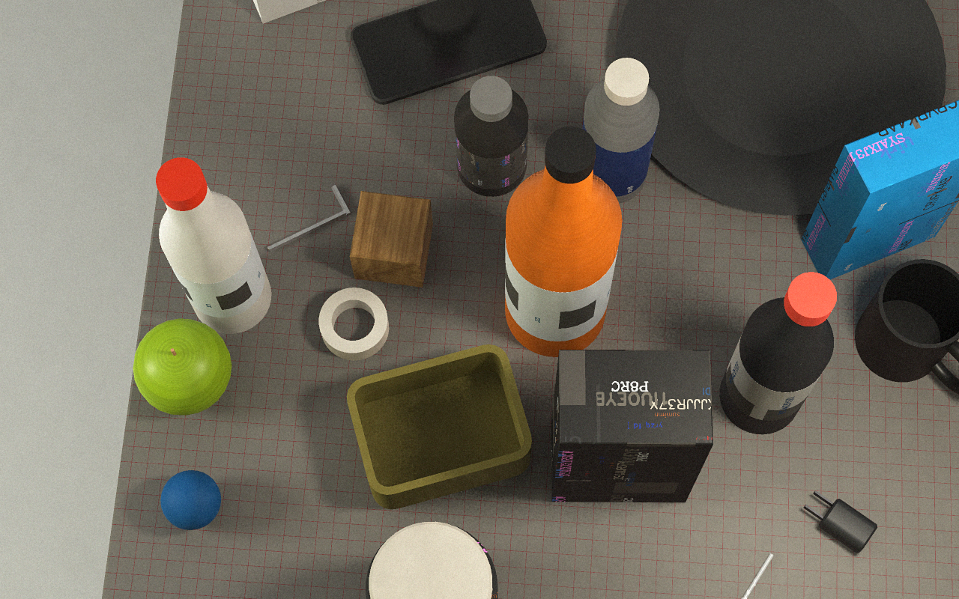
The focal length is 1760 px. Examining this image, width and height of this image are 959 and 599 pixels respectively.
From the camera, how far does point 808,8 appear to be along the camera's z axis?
55.20 inches

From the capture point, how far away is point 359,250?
129.0 cm

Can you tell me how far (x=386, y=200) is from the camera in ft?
4.272

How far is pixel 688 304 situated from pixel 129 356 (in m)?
1.002

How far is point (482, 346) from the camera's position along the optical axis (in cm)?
126.8

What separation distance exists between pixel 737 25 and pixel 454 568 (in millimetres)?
519

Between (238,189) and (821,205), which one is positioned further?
(238,189)

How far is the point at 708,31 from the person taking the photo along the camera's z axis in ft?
4.583

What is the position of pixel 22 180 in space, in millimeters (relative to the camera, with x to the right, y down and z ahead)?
(-574, -149, 2217)

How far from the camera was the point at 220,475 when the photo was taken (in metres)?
1.291

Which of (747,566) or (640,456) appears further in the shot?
(747,566)

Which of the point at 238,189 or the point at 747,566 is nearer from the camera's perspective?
the point at 747,566

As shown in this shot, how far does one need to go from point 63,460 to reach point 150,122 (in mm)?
447

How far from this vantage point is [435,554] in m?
1.139

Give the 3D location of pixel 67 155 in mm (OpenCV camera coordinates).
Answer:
(-520, -182, 2227)

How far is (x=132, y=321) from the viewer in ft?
7.073

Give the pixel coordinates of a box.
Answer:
[630,424]

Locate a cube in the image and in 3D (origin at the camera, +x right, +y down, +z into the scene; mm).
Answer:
(391, 239), at (-64, -44, 1292)

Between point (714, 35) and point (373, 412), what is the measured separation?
1.330 ft
